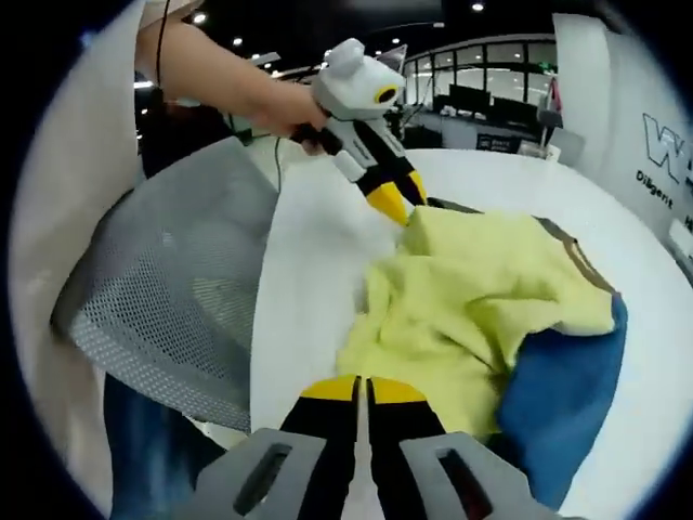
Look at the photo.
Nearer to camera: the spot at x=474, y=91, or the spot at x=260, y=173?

The spot at x=260, y=173.

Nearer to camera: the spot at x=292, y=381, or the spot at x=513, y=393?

The spot at x=513, y=393.

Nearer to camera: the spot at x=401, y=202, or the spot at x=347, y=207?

The spot at x=401, y=202.

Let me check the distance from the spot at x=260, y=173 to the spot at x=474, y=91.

297.8cm.

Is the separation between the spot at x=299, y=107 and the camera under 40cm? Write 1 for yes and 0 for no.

1

